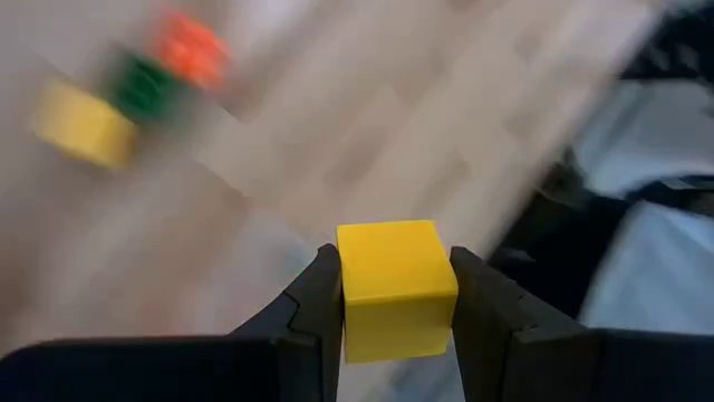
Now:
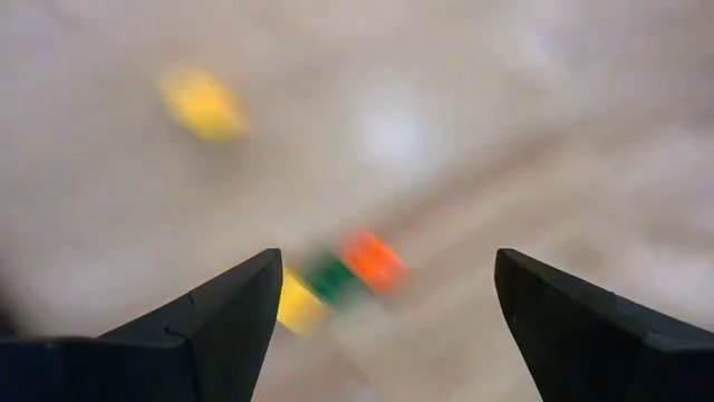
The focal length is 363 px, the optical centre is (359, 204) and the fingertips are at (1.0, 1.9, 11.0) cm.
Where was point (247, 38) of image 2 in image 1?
out of view
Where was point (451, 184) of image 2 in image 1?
out of view
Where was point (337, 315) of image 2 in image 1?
[166, 131]
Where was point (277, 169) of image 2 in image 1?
out of view
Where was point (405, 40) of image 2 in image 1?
out of view
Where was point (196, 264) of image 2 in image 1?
out of view
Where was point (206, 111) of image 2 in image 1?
out of view
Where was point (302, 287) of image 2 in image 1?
[106, 106]
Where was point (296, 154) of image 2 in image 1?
out of view
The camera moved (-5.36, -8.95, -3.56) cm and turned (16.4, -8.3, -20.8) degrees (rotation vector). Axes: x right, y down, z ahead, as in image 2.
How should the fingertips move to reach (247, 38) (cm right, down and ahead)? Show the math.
Same point in image 1: out of view, so can't triangulate
Estimated depth ≈ 25.5 cm
Right of the camera = (x − centre x) × depth / focal length = (247 − 359) × 25.5 / 363 = -7.9 cm
Down from the camera = (y − centre y) × depth / focal length = (38 − 204) × 25.5 / 363 = -11.7 cm
Offset = (right, down, depth) − fingertips = (-7.9, -11.7, 25.5) − (1.0, 1.9, 11.0) = (-8.9, -13.6, 14.5) cm
Would closing now pinch that exact spot? no
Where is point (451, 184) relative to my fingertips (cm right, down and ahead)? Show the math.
Same point in image 1: out of view, so can't triangulate
Estimated depth ≈ 32.9 cm
Right of the camera = (x − centre x) × depth / focal length = (451 − 359) × 32.9 / 363 = 8.3 cm
Down from the camera = (y − centre y) × depth / focal length = (184 − 204) × 32.9 / 363 = -1.8 cm
Offset = (right, down, depth) − fingertips = (8.3, -1.8, 32.9) − (1.0, 1.9, 11.0) = (7.3, -3.7, 21.9) cm
Would closing now pinch that exact spot? no
